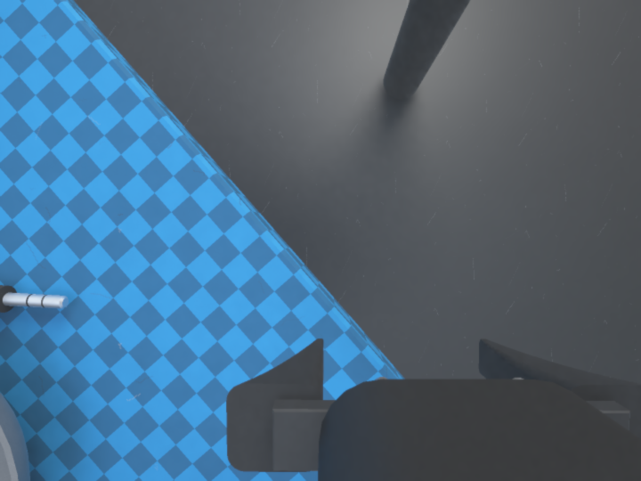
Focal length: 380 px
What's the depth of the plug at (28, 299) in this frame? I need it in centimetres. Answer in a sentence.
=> The plug at (28, 299) sits 18.4 cm from the camera.
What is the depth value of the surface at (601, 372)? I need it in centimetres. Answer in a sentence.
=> The surface at (601, 372) sits 95.1 cm from the camera.
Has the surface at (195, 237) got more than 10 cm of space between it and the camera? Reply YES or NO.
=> YES.
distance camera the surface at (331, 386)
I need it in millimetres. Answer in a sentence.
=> The distance between the lens and the surface at (331, 386) is 190 mm.
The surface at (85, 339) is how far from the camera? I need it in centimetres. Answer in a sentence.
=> In this image, the depth of the surface at (85, 339) is roughly 19.4 cm.
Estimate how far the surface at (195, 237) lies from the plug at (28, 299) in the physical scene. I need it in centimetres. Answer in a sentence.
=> The distance of the plug at (28, 299) from the surface at (195, 237) is about 8.5 cm.
